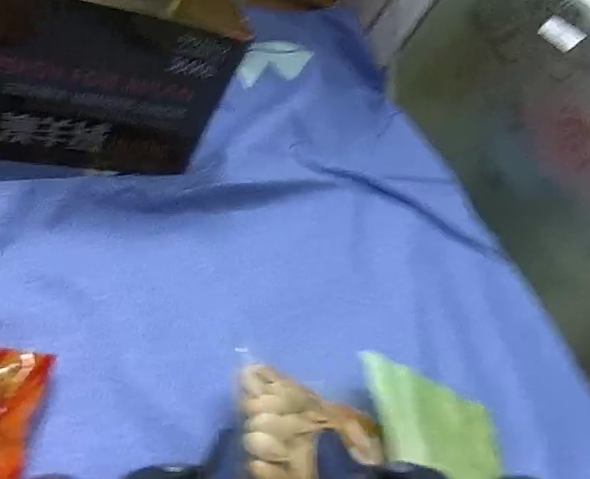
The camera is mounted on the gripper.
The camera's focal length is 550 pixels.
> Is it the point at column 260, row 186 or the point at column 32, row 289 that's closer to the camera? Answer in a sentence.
For the point at column 260, row 186 versus the point at column 32, row 289, closer to the camera is the point at column 32, row 289.
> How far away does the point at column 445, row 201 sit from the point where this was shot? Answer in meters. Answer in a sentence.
The point at column 445, row 201 appears at a camera distance of 0.431 m.
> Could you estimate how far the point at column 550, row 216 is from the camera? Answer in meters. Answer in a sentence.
In this image, the depth of the point at column 550, row 216 is roughly 0.493 m.
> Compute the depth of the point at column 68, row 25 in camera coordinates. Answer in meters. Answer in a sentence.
The camera's distance to the point at column 68, row 25 comes out to 0.192 m.
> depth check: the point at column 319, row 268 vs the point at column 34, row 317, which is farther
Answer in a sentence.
Looking at the point at column 319, row 268 and the point at column 34, row 317, the one further back is the point at column 319, row 268.
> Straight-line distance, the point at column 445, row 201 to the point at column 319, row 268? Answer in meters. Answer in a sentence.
Measured in 3D, the distance from the point at column 445, row 201 to the point at column 319, row 268 is 0.190 m.
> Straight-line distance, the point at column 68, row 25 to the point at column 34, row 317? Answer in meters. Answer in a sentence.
The point at column 68, row 25 and the point at column 34, row 317 sit about 0.114 m from each other.
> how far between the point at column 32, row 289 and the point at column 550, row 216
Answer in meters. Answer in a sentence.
Going straight from the point at column 32, row 289 to the point at column 550, row 216 covers 0.466 m.
